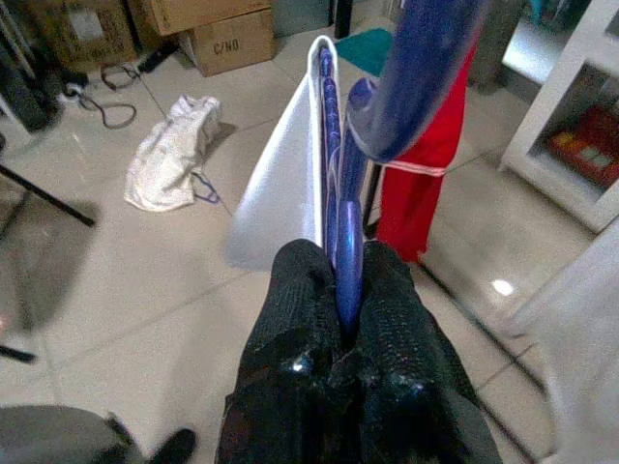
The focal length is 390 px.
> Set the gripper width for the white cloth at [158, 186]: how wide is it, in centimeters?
22.0 cm wide.
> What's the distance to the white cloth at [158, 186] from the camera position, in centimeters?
Around 119.6 cm.
